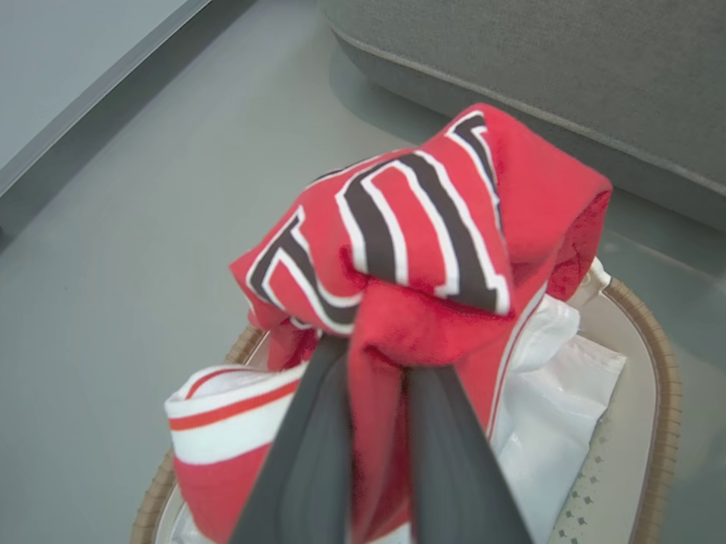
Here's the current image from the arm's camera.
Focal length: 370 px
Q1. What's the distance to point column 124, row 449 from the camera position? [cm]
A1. Approx. 34.8 cm

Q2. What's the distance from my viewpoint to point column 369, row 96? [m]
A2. Approx. 0.487 m

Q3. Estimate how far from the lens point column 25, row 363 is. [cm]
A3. Approx. 38.3 cm

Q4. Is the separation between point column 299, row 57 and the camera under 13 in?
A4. No

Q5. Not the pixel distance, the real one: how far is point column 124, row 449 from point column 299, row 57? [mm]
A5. Approx. 527 mm

